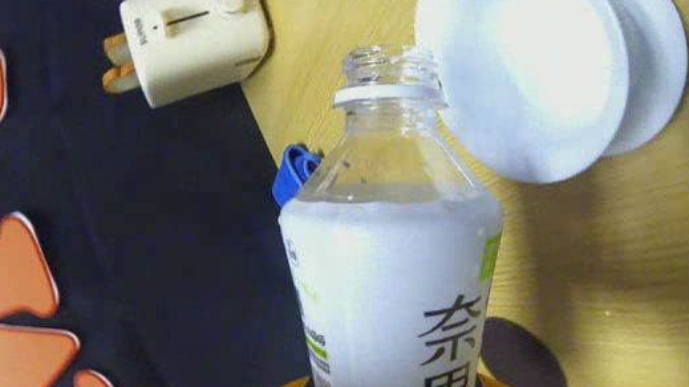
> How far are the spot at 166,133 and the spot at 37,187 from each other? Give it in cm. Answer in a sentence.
Taking depth into account, the spot at 166,133 and the spot at 37,187 are 22.4 centimeters apart.
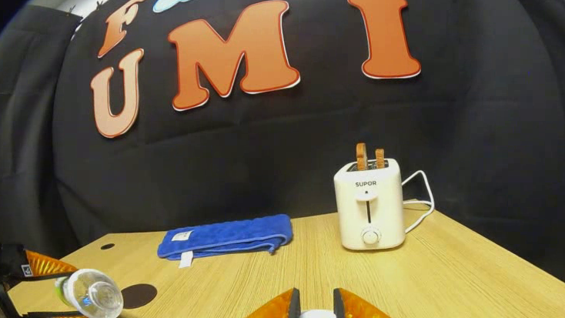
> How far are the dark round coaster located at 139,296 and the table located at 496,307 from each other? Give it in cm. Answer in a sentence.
Taking depth into account, the dark round coaster located at 139,296 and the table located at 496,307 are 58.2 centimeters apart.
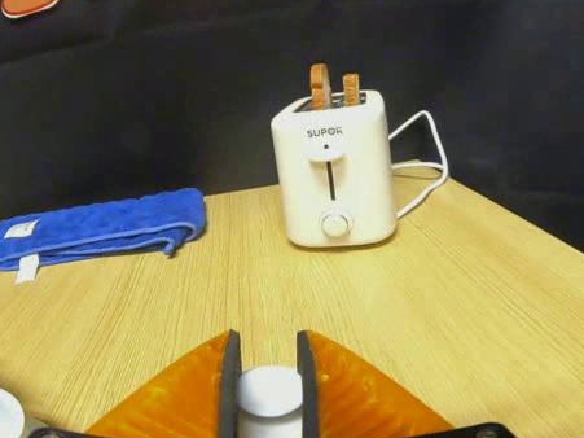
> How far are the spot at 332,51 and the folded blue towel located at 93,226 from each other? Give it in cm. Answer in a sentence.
Taking depth into account, the spot at 332,51 and the folded blue towel located at 93,226 are 47.7 centimeters apart.
